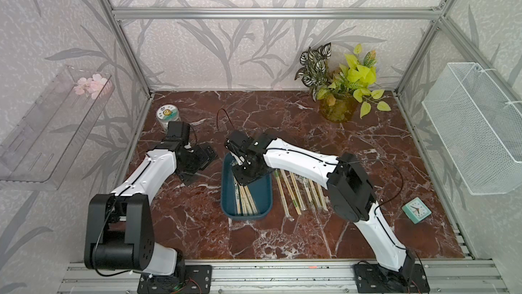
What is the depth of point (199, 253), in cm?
79.8
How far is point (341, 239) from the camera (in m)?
0.825
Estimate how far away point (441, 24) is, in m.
0.966
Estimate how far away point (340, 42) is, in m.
1.084
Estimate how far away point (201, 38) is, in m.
1.065
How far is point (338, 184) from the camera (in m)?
0.529
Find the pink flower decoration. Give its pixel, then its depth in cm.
(96, 85), 77.2 cm
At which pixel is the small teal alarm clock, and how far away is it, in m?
(415, 209), 0.860 m
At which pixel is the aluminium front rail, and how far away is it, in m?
(449, 279), 0.764 m
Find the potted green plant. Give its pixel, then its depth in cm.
(337, 91), 98.1 cm
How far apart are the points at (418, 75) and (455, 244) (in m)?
0.660
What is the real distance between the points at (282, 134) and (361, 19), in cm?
54.0
